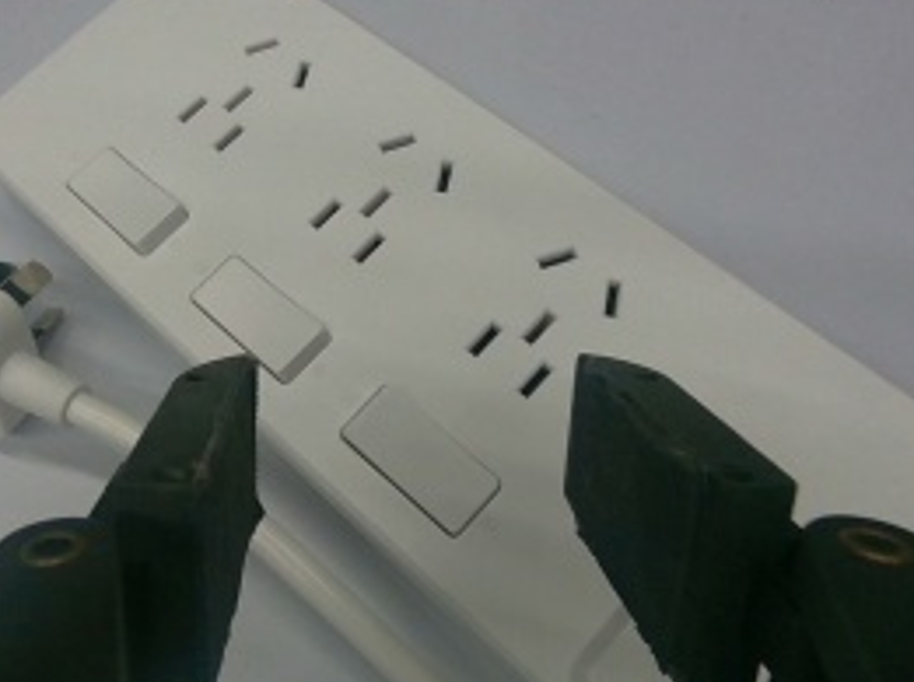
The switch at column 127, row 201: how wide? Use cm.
roughly 1.3 centimeters

